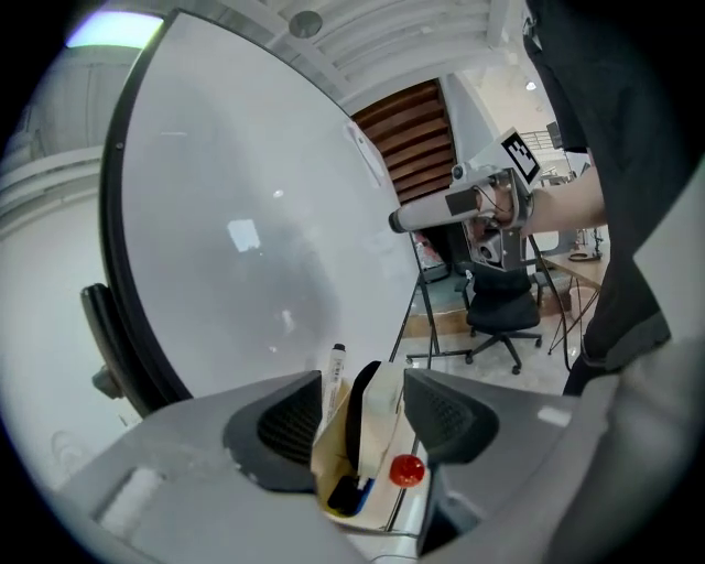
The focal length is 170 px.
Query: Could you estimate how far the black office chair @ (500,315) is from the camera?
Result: Approx. 89.7 cm
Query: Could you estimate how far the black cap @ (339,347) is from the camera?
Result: Approx. 18.9 cm
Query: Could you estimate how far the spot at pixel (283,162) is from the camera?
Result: Approx. 20.8 cm
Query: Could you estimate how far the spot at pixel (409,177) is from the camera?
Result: Approx. 240.2 cm
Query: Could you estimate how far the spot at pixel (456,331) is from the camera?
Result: Approx. 147.4 cm
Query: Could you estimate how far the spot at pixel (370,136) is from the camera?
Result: Approx. 170.5 cm
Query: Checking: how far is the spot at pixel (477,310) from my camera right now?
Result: Approx. 104.9 cm
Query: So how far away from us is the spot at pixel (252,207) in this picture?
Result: Approx. 16.0 cm
